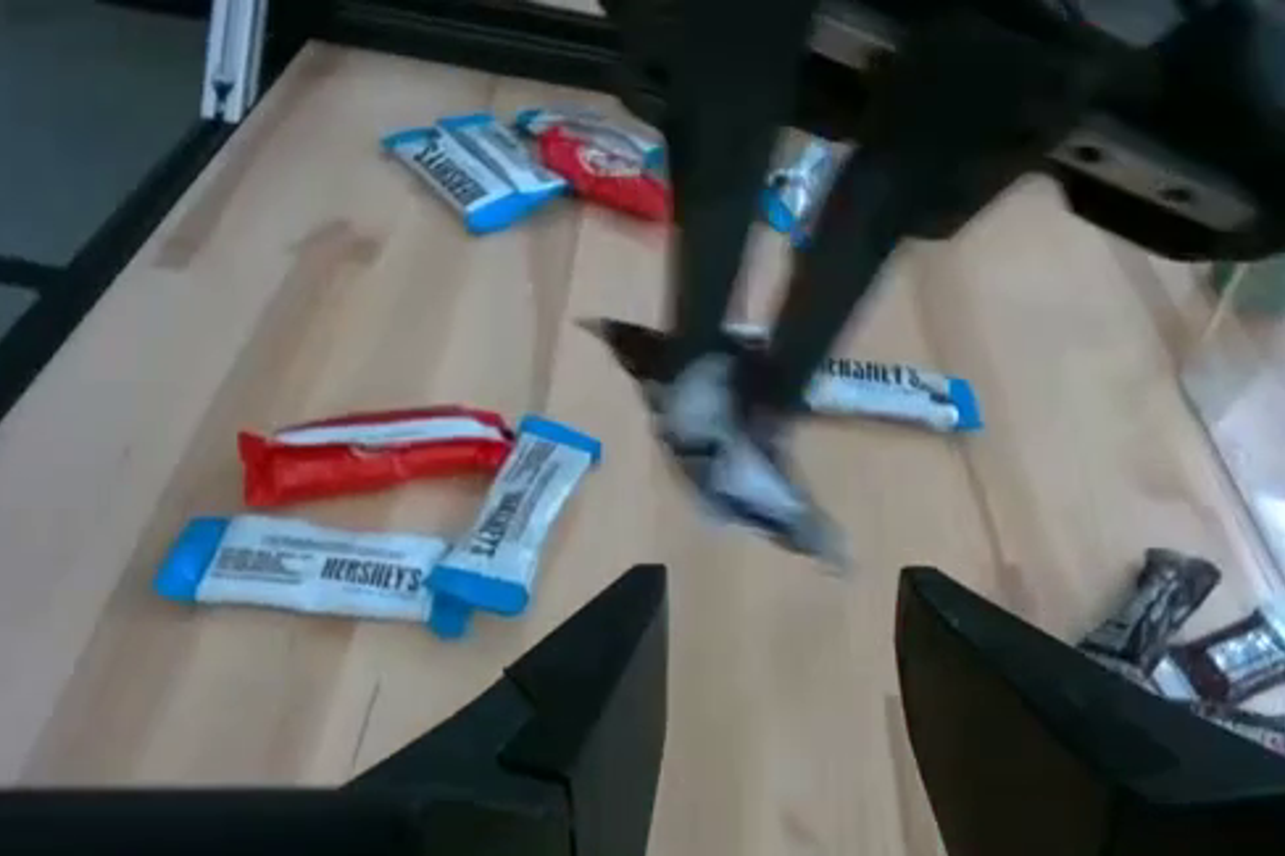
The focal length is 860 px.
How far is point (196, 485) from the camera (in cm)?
30.0
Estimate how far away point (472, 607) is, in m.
0.282
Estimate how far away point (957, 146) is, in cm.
13.7
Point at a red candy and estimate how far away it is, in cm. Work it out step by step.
Position in the image: (362, 451)
Endpoints: (246, 469), (509, 430)
Size in the image = sqrt((509 - 246)^2 + (469 - 430)^2) = 266 px
True size: about 9.1 cm
Depth = focal length * true size / size in the image = 860 * 9.1 / 266 = 29.4 cm
